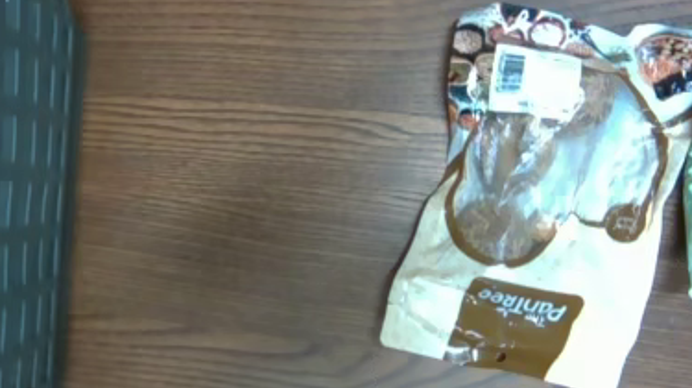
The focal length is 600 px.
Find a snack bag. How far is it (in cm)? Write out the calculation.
Position in the image: (524, 278)
Edges: (509, 370), (594, 26)
Size in pixels = sqrt((594 - 509)**2 + (370 - 26)**2) = 354 px
Real size ~ 21.8 cm
Depth = focal length * real size / size in pixels = 600 * 21.8 / 354 = 36.9 cm
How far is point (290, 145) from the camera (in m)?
0.419
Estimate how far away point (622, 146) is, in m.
0.360
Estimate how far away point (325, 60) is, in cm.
41.0
